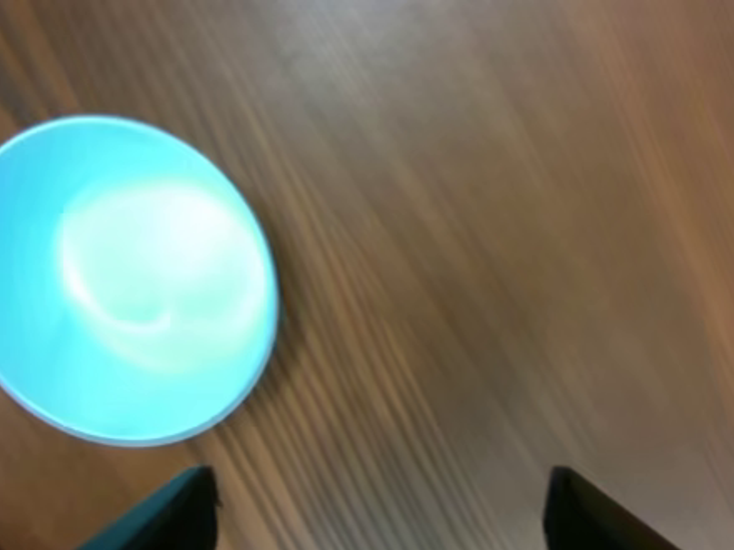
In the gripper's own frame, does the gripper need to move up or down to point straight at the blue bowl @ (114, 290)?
Down.

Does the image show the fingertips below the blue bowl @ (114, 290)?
Yes.

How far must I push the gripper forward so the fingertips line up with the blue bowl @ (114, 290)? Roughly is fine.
15 cm.

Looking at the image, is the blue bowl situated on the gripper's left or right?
Left.

